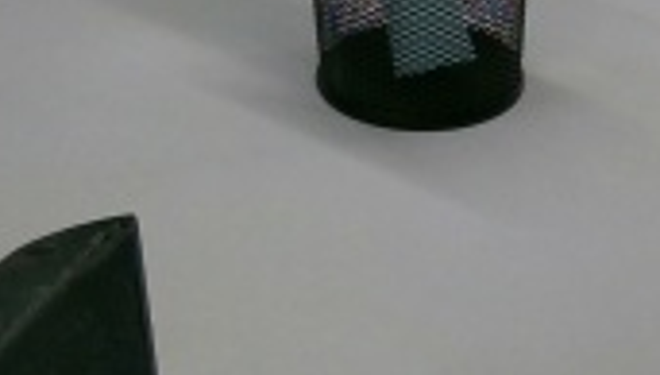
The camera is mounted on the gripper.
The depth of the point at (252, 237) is ten inches.
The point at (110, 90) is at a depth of fourteen inches.
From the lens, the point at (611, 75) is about thirteen inches away.
